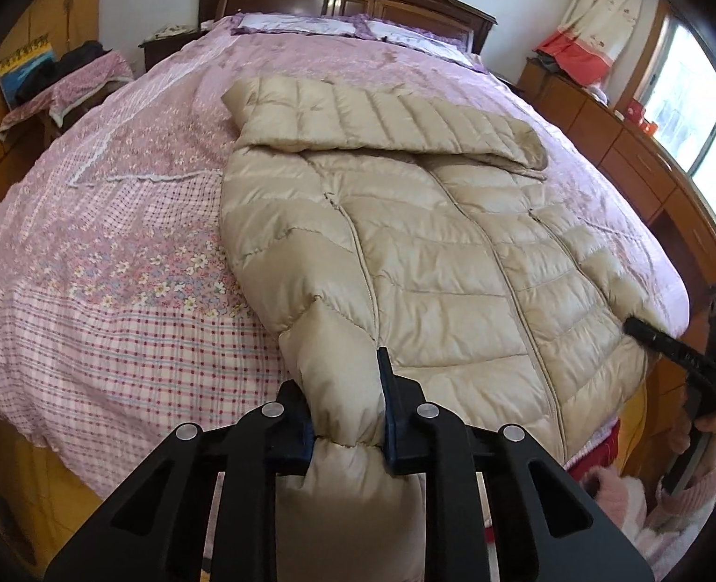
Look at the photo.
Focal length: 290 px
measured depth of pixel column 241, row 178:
18.9cm.
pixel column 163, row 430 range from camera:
10.6cm.
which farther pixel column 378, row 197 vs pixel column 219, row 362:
Pixel column 378, row 197.
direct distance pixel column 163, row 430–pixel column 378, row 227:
18.1cm.
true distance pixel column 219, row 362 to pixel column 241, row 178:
13.5cm.
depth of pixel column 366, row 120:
27.0cm.
